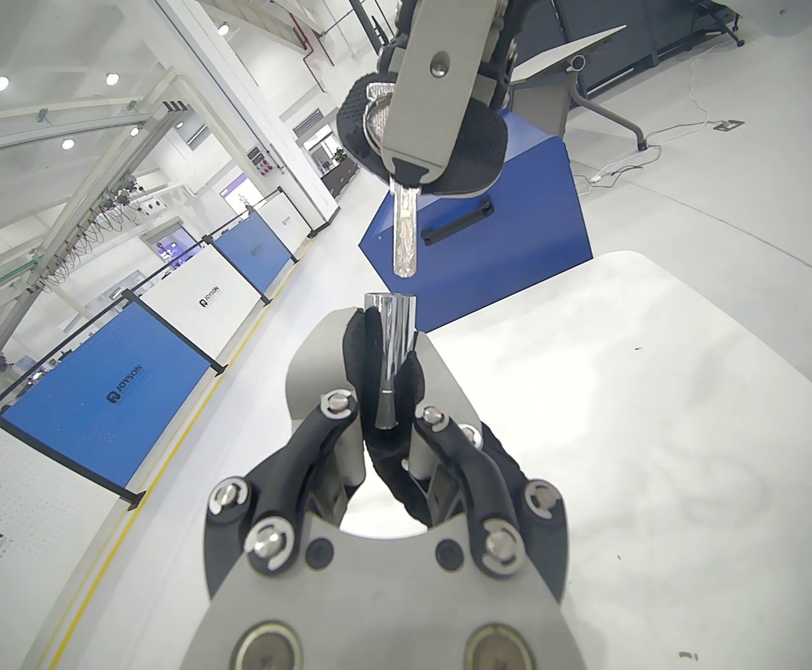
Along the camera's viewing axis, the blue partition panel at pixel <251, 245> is 4579 mm out.
